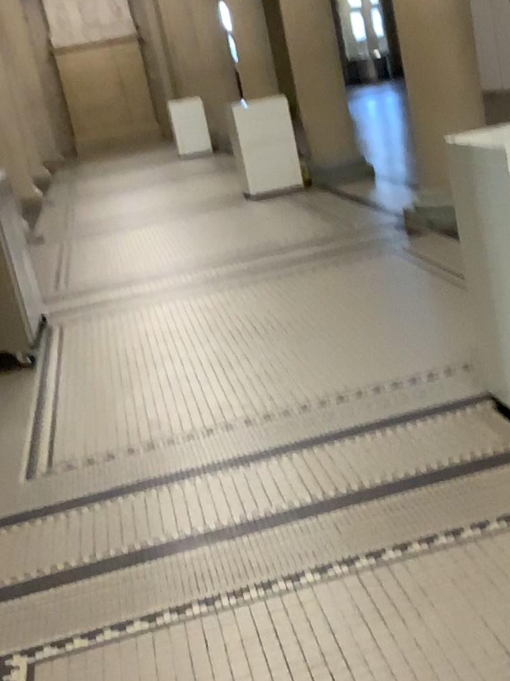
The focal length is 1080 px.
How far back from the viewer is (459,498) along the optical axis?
3.22 meters

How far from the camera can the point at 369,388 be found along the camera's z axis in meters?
4.37

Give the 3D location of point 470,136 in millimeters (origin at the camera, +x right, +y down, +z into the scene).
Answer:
(681, -648, 3377)

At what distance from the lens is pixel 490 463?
135 inches

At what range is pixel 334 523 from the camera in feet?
10.7

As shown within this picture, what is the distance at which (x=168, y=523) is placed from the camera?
3.53m

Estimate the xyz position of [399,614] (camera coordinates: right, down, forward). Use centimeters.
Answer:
(36, 68, 265)

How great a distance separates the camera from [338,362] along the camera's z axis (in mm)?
4755

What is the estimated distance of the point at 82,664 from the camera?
276 centimetres

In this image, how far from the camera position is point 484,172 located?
340 cm

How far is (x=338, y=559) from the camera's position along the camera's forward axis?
9.89 ft
